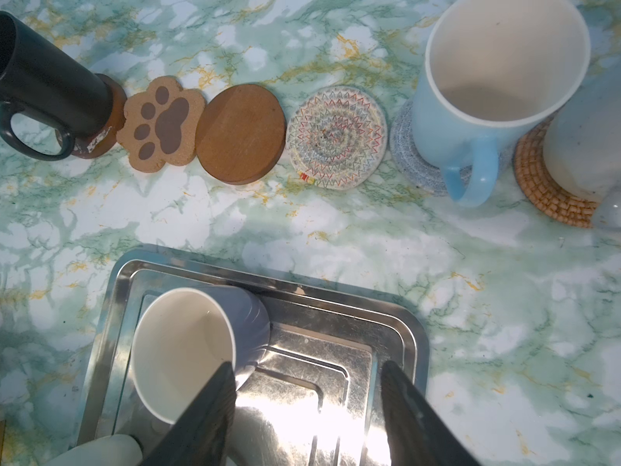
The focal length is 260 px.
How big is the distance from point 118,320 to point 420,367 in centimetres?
32.1

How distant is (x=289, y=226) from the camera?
27.5cm

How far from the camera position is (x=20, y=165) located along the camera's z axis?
13.80 inches

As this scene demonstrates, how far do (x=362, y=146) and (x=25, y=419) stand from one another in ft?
1.604

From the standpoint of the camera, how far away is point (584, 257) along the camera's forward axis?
0.755 feet

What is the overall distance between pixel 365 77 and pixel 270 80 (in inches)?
4.26

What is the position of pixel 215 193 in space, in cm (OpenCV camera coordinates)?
(-11.0, -4.3, 29.5)

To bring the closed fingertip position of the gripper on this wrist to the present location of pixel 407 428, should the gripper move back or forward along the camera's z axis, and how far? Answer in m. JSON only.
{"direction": "back", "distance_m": 0.022}

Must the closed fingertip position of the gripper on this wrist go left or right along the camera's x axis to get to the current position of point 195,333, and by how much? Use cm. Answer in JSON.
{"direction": "left", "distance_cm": 10.9}

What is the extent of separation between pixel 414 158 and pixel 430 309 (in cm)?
13.4

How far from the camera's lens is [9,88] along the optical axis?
0.791 ft

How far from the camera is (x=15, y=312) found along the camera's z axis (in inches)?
12.69

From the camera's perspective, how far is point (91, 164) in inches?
13.02

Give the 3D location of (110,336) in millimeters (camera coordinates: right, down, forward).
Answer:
(-229, 111, 290)

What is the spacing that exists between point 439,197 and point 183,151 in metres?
0.288

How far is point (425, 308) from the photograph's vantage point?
244 mm

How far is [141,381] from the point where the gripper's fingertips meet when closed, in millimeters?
162

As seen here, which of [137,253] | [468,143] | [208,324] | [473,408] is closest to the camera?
[468,143]

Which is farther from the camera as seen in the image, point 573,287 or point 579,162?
point 573,287

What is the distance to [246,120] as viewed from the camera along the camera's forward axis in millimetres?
290

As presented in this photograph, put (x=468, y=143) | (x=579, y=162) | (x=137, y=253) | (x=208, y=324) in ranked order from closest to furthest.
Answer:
(x=468, y=143)
(x=579, y=162)
(x=208, y=324)
(x=137, y=253)

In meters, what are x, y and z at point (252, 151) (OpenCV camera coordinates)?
(-0.064, -0.084, 0.284)

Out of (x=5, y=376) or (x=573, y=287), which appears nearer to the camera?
(x=573, y=287)

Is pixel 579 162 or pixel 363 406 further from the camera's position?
pixel 363 406

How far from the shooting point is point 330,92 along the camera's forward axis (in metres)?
0.279

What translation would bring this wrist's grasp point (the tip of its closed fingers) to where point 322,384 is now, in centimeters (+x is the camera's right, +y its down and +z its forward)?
(1.4, 8.4, 15.2)

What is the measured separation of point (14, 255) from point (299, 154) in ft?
1.330
